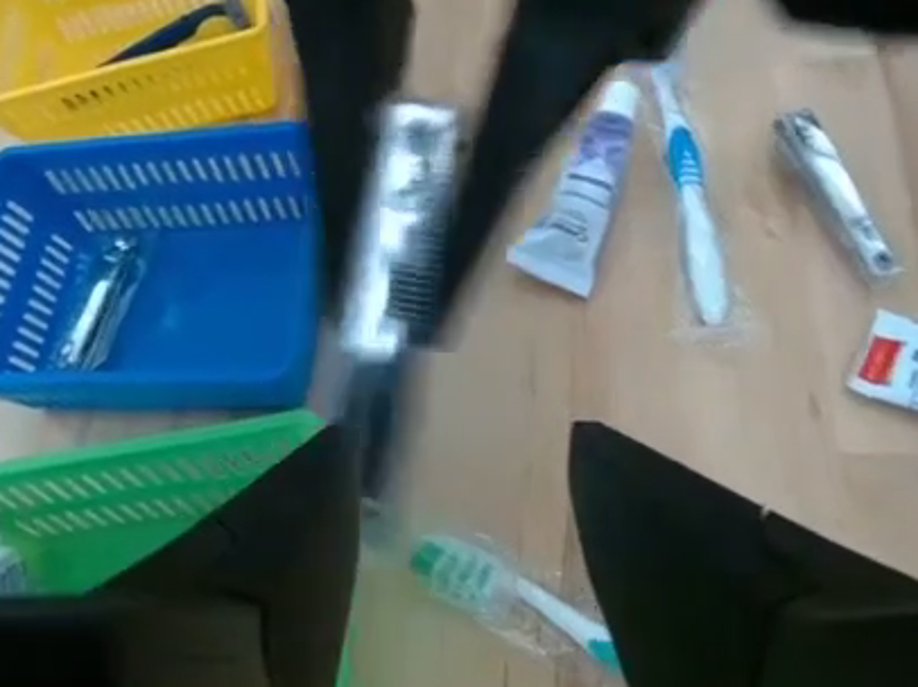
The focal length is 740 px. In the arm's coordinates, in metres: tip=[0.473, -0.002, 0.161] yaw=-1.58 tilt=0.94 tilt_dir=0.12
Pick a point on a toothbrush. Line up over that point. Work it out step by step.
Toothbrush: pixel (466, 575)
Where the gripper would land: (521, 650)
Gap right in the picture: about -0.016 m
Gap up in the picture: about 0.022 m
Picture right, in the arm's axes = (cos(yaw), sin(yaw)) = (cos(-1.58), sin(-1.58)) = (-0.009, -1.000)
Picture up, in the arm's axes = (-sin(yaw), cos(yaw)) = (1.000, -0.009)
Move = gap right * picture right + gap up * picture up = -0.016 * (-0.009, -1.000) + 0.022 * (1.000, -0.009) = (0.022, 0.016) m
Target = tip + move = (0.473, -0.002) + (0.022, 0.016) = (0.495, 0.014) m
Length of the move = sqrt(0.022^2 + 0.016^2) = 0.027 m
Already lined up (within 0.02 m)? 0.027 >= 0.02, so no
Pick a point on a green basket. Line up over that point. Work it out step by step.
Green basket: pixel (93, 505)
Where the gripper would land: (521, 650)
Gap right in the picture: about -0.146 m
Gap up in the picture: about 0.047 m
Picture right, in the arm's axes = (cos(yaw), sin(yaw)) = (cos(-1.58), sin(-1.58)) = (-0.009, -1.000)
Picture up, in the arm's axes = (-sin(yaw), cos(yaw)) = (1.000, -0.009)
Move = gap right * picture right + gap up * picture up = -0.146 * (-0.009, -1.000) + 0.047 * (1.000, -0.009) = (0.048, 0.146) m
Target = tip + move = (0.473, -0.002) + (0.048, 0.146) = (0.521, 0.144) m
Length of the move = sqrt(0.048^2 + 0.146^2) = 0.154 m
Already lined up (within 0.02 m)? 0.154 >= 0.02, so no
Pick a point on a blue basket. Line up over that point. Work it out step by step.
Blue basket: pixel (204, 190)
Where the gripper would land: (521, 650)
Gap right in the picture: about -0.122 m
Gap up in the picture: about 0.187 m
Picture right, in the arm's axes = (cos(yaw), sin(yaw)) = (cos(-1.58), sin(-1.58)) = (-0.009, -1.000)
Picture up, in the arm's axes = (-sin(yaw), cos(yaw)) = (1.000, -0.009)
Move = gap right * picture right + gap up * picture up = -0.122 * (-0.009, -1.000) + 0.187 * (1.000, -0.009) = (0.188, 0.120) m
Target = tip + move = (0.473, -0.002) + (0.188, 0.120) = (0.661, 0.118) m
Length of the move = sqrt(0.188^2 + 0.120^2) = 0.223 m
Already lined up (within 0.02 m)? 0.223 >= 0.02, so no
